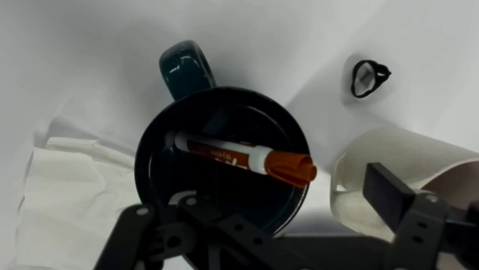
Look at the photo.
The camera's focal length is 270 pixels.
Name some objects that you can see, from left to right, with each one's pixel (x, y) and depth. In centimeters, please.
1. white paper napkin: [76, 190], 24.8 cm
2. dark teal mug: [162, 171], 17.3 cm
3. orange marker: [298, 170], 14.9 cm
4. black ring: [382, 73], 23.4 cm
5. white mug: [450, 171], 22.3 cm

